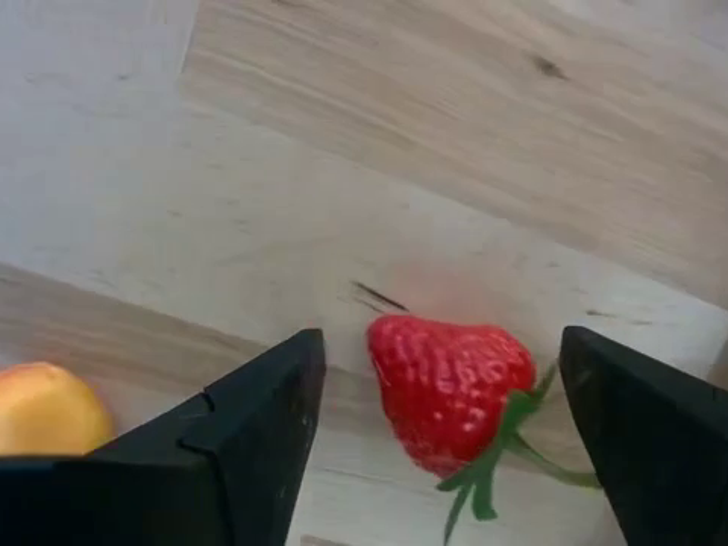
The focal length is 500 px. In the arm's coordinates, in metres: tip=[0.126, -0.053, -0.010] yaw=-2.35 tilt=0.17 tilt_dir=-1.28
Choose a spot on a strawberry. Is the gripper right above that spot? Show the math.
Strawberry: at (455, 370)
Going straight down, the gripper lands at: (454, 354)
Offset right in the picture ~ -0.002 m
Offset up in the picture ~ 0.002 m
Picture right, in the arm's axes = (cos(yaw), sin(yaw)) = (cos(-2.35), sin(-2.35)) = (-0.703, -0.711)
Picture up, in the arm's axes = (-sin(yaw), cos(yaw)) = (0.711, -0.703)
Move = offset right * picture right + offset up * picture up = -0.002 * (-0.703, -0.711) + 0.002 * (0.711, -0.703) = (0.003, 0.000) m
Goal = tip + move = (0.126, -0.053) + (0.003, 0.000) = (0.129, -0.053) m
Length of the move = sqrt(0.003**2 + 0.000**2) = 0.003 m
Lined up (within 0.02 m)? 0.003 < 0.02, so yes
